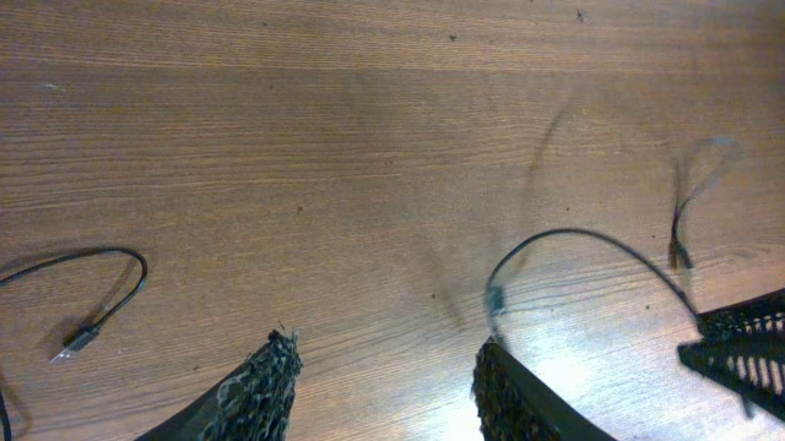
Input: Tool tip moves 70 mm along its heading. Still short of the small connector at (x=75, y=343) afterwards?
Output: Yes
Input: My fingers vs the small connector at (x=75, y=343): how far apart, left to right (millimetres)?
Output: Left: 229 mm
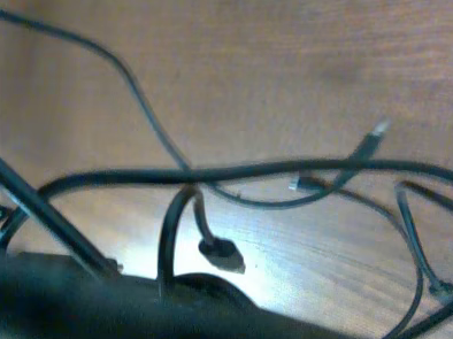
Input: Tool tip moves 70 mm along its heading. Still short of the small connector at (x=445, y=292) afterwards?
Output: Yes
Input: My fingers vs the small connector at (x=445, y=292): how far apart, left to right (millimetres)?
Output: Right: 171 mm
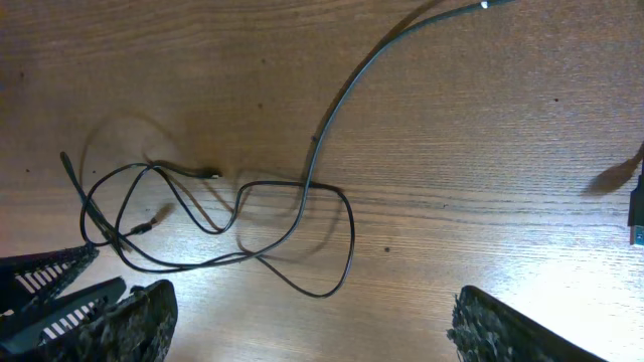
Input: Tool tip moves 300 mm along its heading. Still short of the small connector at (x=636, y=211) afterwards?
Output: No
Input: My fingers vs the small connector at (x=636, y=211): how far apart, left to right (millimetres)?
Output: Right: 225 mm
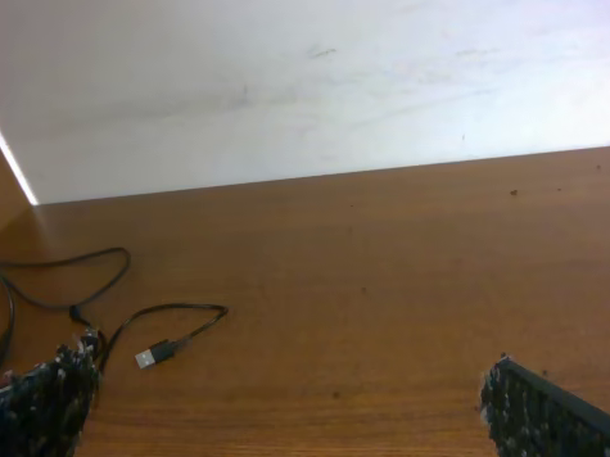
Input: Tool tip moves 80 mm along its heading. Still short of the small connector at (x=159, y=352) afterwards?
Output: Yes
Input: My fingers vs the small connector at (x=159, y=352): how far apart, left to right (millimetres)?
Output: Left: 112 mm
